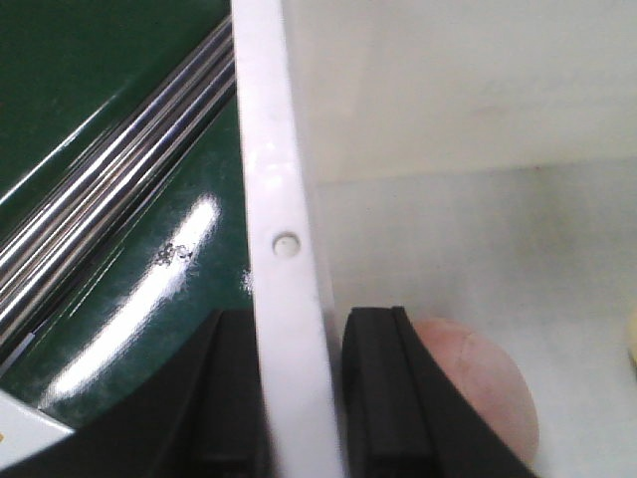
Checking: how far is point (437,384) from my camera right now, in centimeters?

~8.3 centimeters

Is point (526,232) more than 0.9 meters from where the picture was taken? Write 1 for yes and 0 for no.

0

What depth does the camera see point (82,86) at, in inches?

~20.1 inches

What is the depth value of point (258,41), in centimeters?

~12.3 centimeters

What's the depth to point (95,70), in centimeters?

~52.0 centimeters

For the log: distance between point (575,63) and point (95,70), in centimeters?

~45.1 centimeters

